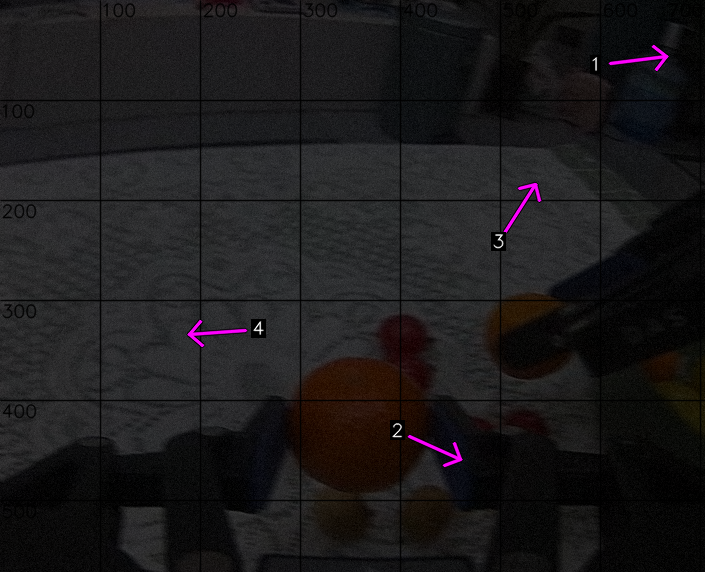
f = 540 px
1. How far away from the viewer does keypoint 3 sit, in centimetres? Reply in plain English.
Looks like 57.8 centimetres.
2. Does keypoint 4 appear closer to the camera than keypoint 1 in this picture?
yes
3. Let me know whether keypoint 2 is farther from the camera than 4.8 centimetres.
yes
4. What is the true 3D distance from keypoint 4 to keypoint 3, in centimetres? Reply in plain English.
About 42.4 centimetres.
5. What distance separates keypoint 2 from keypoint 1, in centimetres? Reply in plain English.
That's roughly 256.4 centimetres.
